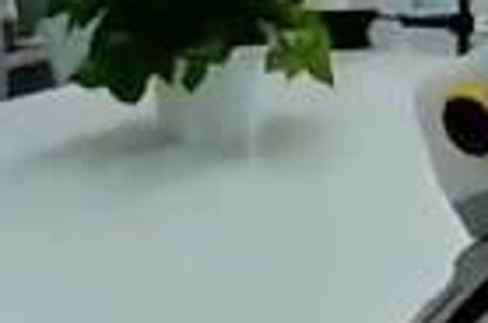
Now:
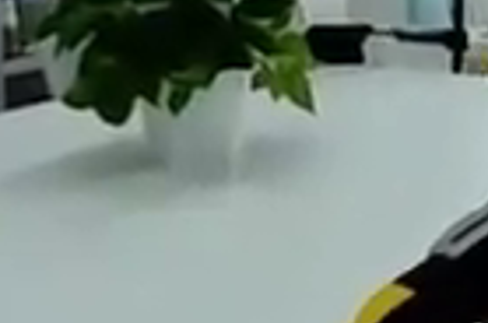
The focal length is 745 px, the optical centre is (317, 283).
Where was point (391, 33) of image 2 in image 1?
[396, 18]
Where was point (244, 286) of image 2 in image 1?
[273, 257]
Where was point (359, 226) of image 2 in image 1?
[385, 199]
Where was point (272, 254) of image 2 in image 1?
[299, 226]
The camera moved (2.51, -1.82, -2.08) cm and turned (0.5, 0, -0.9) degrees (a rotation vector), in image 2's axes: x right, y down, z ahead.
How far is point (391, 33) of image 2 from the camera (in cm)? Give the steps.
In image 1: (396, 18)
Lens distortion: too large to triangulate
Depth ≈ 207.6 cm
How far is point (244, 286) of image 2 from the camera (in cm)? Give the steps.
In image 1: (273, 257)
Lens distortion: small
Without the rotation = (273, 257) rotated by (-0.5, 0, 0.9) degrees = (273, 263)
Parallax in x = 273 − 244 = 29 px
Pixels from centre = 273 − 317 = -44 px
Depth = (focal length × move right − pixels from centre × move ahead) / parallax = (745 × 2.51 − (-44) × (-2.08)) / 29 = (1869.95 − 91.52) / 29 = 1778.43 / 29 = 61.3 cm
